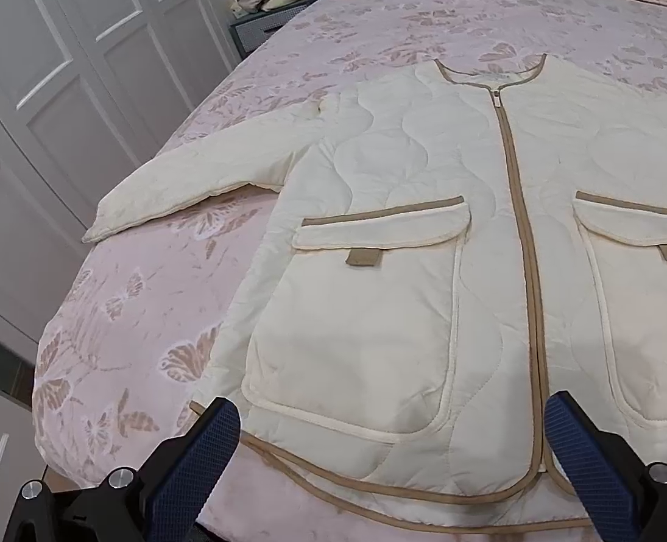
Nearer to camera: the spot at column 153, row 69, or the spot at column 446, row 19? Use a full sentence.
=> From the camera's viewpoint, the closer of the spot at column 153, row 69 and the spot at column 446, row 19 is the spot at column 446, row 19.
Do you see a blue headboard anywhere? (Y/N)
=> N
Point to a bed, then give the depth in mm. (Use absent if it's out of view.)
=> column 133, row 318, 394mm
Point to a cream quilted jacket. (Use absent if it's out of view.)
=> column 504, row 270
